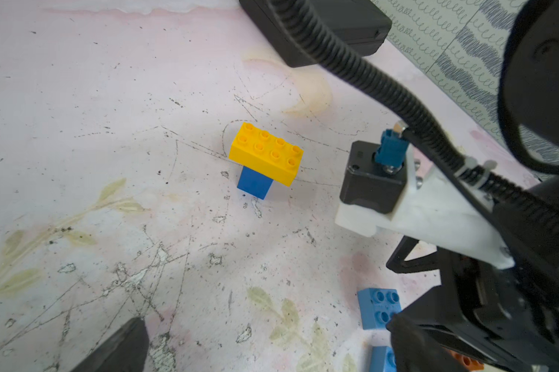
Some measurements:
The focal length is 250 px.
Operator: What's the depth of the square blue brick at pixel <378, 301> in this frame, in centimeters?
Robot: It's roughly 22.6 centimeters from the lens.
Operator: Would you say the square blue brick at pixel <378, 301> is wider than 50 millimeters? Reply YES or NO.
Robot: NO.
